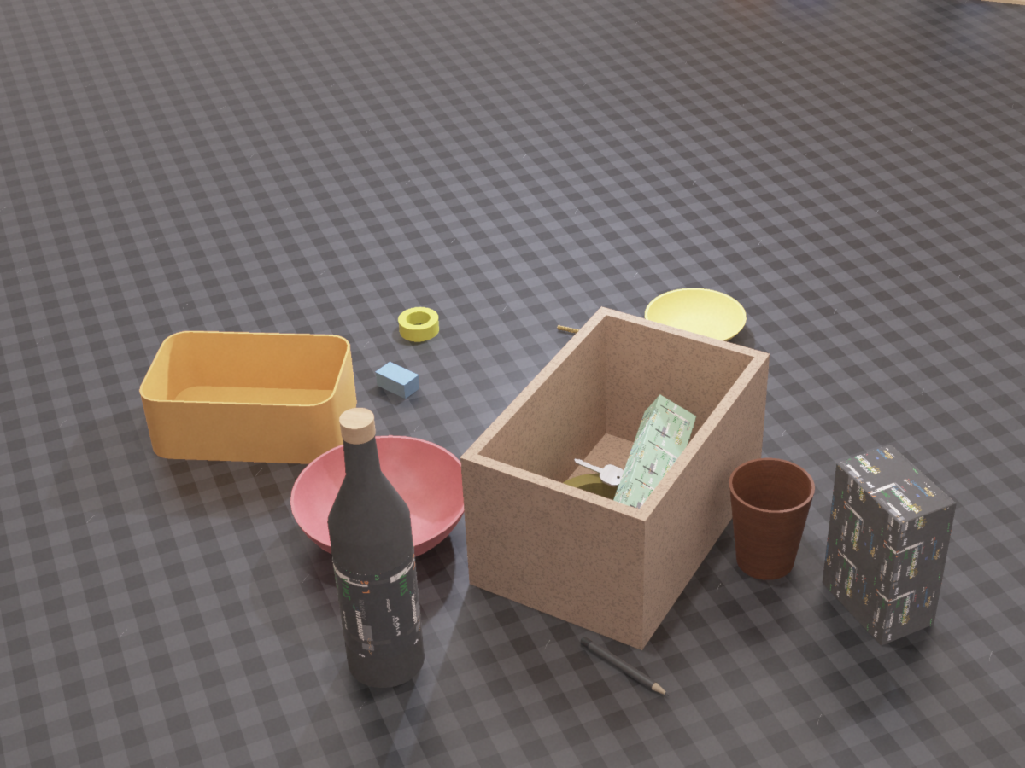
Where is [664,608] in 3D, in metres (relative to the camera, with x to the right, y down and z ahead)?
(0.153, 0.227, 1.499)

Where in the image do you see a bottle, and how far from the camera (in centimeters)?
(374, 564), 134.6 centimeters

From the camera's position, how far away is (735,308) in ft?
6.270

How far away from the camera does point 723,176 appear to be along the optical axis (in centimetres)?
224.3

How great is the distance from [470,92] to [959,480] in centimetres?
118.6

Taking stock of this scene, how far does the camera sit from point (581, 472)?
1.690m

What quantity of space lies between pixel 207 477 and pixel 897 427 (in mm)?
802

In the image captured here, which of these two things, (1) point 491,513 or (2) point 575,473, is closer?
(1) point 491,513

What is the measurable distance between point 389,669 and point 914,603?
1.684ft

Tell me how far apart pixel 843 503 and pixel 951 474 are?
0.902 ft

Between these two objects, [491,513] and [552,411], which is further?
[552,411]

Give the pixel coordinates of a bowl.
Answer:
(699,312)

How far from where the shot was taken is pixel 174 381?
182.5 centimetres

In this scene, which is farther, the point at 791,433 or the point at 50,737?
the point at 791,433

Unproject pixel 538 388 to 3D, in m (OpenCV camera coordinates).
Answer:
(0.027, 0.005, 1.542)

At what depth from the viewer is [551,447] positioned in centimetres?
161.4

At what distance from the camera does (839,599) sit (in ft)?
4.965

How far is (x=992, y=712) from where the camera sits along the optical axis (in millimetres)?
1390

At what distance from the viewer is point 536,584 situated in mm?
1499
